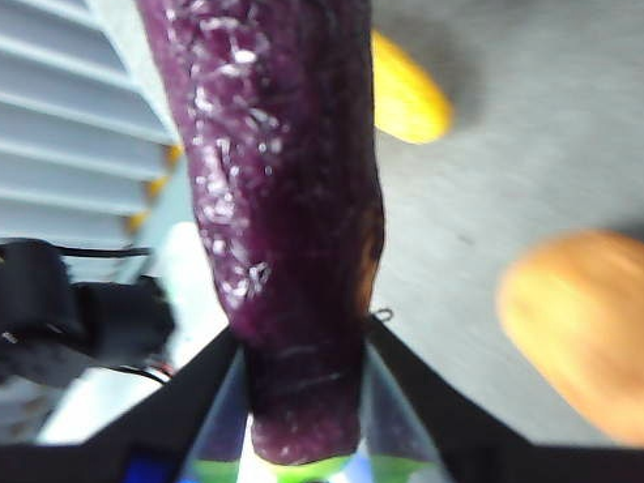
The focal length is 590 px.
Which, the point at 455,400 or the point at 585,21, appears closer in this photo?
the point at 455,400

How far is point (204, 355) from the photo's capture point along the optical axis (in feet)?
0.355

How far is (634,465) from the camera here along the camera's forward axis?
59 mm

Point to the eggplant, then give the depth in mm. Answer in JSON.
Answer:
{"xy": [273, 125], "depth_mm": 85}

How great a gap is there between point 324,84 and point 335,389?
0.200 feet

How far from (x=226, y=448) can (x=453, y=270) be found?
20.8cm

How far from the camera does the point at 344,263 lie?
102mm

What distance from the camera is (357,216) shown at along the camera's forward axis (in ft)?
0.327

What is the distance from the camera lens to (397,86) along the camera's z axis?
0.917 ft

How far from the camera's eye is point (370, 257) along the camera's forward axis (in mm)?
107

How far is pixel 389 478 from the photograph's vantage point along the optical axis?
102 mm

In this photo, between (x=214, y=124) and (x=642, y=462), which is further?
(x=214, y=124)

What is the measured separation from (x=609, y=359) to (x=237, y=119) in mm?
159

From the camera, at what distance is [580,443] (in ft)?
0.819

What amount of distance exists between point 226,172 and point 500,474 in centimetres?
5.5

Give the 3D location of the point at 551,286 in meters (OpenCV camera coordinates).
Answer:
(0.080, 0.016, 0.208)

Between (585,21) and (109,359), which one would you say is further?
(109,359)

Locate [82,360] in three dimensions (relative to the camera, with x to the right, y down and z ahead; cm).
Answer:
(-15.4, 7.7, 38.0)

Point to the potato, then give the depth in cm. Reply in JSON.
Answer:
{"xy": [611, 336], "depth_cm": 19.2}
